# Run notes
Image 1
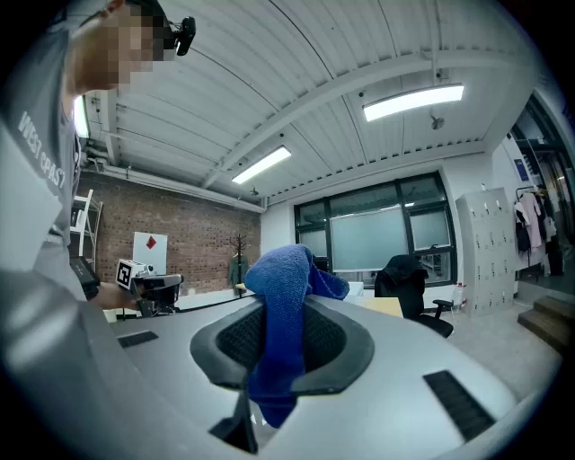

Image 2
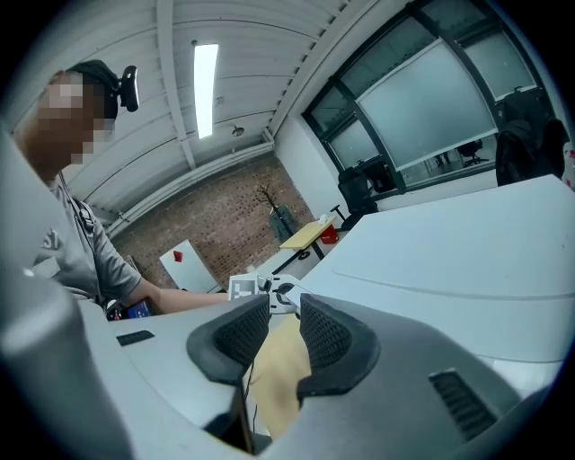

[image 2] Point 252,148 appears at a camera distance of 2.69 m.
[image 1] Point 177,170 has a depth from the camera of 2.39 m.
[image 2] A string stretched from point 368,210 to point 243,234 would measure 2.42 m.
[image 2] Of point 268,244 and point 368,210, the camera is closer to point 368,210.
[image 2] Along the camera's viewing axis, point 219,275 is 2.57 m out.
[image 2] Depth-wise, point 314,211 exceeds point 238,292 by 3.18 m.
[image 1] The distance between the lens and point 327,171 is 2.87 m.
